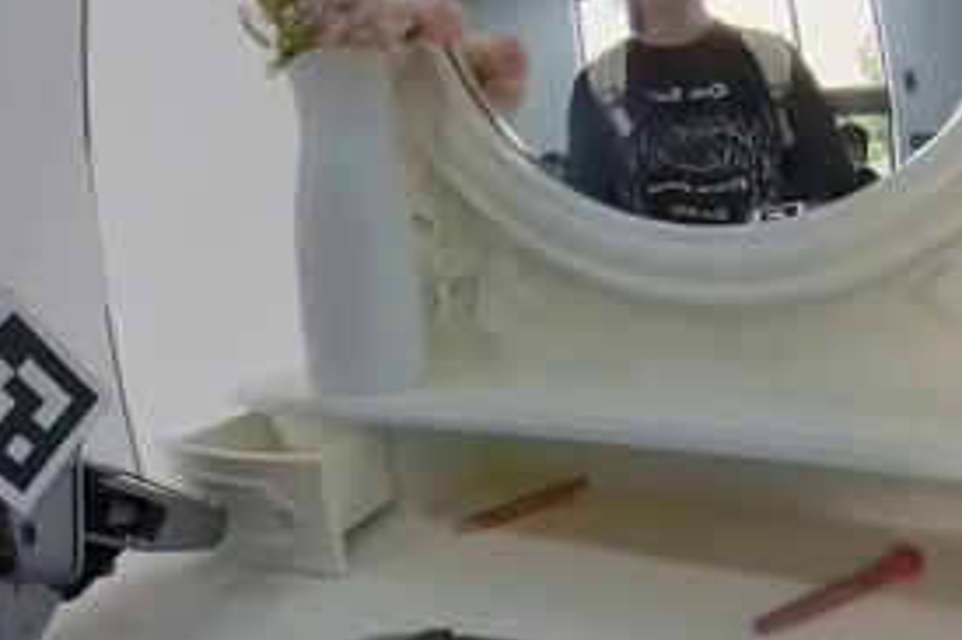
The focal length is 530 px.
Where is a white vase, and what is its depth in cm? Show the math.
Pixel: (355, 197)
Edge pixels: (295, 227), (410, 214)
Size in the image = sqrt((410 - 295)^2 + (227 - 214)^2) = 116 px
Physical size ≈ 7.9 cm
Distance = focal length * physical size / size in the image = 530 * 7.9 / 116 = 36.1 cm
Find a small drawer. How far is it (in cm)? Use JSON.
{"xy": [299, 484], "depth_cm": 29.1}
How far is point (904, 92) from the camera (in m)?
0.24
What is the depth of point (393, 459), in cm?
34.9
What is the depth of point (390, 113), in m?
0.34
